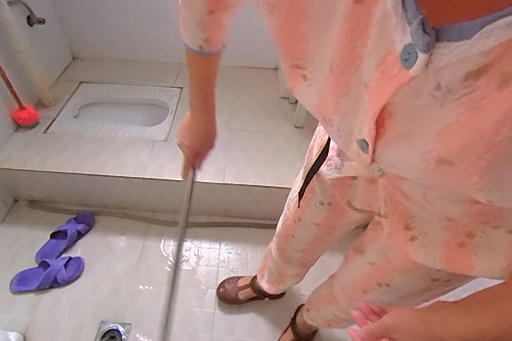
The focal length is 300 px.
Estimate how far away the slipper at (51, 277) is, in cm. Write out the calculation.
Edges: (10, 282), (84, 267)
Real span across the line of sight ≈ 27.4 cm
Span in pixels = √((84 - 10)² + (282 - 267)²) = 76 px
Distance = focal length × real span / span in pixels = 300 × 27.4 / 76 = 108.2 cm
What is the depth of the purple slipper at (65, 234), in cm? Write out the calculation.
Edges: (35, 261), (93, 213)
Real span across the line of sight ≈ 29.6 cm
Span in pixels = √((93 - 35)² + (261 - 213)²) = 75 px
Distance = focal length × real span / span in pixels = 300 × 29.6 / 75 = 118.4 cm
